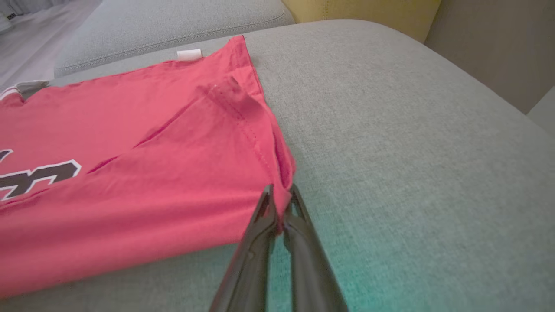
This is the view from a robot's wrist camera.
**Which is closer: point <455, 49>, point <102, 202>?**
point <102, 202>

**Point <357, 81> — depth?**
20.9 cm

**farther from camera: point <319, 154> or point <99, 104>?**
point <99, 104>

